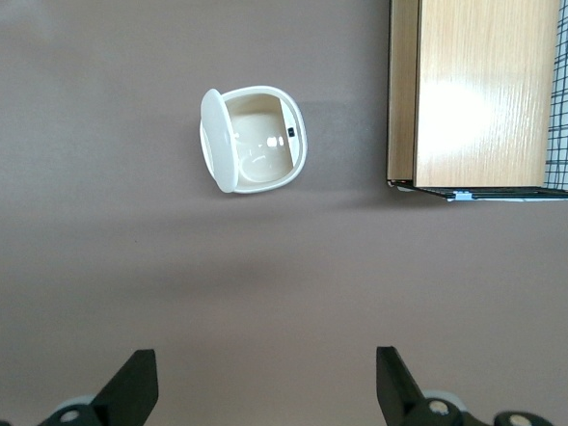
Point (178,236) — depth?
Approximately 63.1 centimetres.
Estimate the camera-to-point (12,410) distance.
About 69.0 centimetres from the camera.
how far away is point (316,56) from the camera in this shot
It's about 58.2 centimetres away.
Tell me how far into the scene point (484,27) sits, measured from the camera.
I'd estimate 41.6 centimetres.
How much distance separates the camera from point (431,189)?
Looks like 44.9 centimetres.
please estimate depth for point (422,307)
Point (422,307) sits about 62.9 centimetres away.
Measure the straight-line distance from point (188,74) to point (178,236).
Estimated: 26.4 centimetres.
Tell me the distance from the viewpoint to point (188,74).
Point (188,74) sits about 59.4 centimetres away.
